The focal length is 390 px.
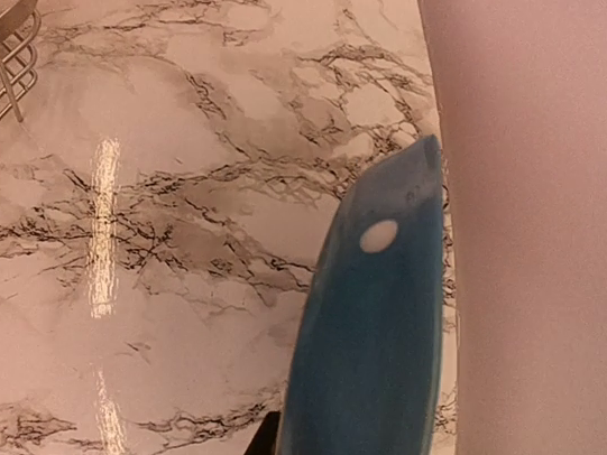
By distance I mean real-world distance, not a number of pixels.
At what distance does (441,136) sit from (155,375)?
31.0 cm

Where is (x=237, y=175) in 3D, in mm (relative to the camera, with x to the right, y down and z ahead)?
(-44, -34, 251)

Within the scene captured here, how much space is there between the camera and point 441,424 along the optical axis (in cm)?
29.3

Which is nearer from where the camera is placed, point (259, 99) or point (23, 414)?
point (23, 414)

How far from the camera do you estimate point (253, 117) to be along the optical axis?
0.856 ft

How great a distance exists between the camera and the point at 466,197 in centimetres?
33.0

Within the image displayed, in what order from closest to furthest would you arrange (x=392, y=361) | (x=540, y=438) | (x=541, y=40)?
(x=392, y=361) < (x=540, y=438) < (x=541, y=40)

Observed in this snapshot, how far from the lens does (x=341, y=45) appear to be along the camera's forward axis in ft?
0.993

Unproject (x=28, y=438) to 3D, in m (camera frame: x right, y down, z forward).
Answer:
(-0.169, 0.128, 0.170)

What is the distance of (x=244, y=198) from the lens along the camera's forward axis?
0.251 m

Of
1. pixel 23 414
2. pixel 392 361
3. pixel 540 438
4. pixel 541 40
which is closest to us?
pixel 392 361

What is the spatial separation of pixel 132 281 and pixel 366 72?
0.245 metres

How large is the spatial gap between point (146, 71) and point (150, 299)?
0.151 m

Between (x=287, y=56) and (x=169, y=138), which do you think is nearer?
(x=169, y=138)

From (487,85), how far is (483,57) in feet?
0.104

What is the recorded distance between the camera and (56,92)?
0.679ft

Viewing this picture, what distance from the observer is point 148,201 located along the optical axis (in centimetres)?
22.5

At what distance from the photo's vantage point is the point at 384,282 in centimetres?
6.2

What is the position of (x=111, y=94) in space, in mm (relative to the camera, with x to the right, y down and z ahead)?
(-126, -87, 223)

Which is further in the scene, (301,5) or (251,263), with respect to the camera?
(301,5)

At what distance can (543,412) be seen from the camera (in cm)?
24.2

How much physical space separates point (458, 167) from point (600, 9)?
19.5 centimetres

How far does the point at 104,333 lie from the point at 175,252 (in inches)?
2.61
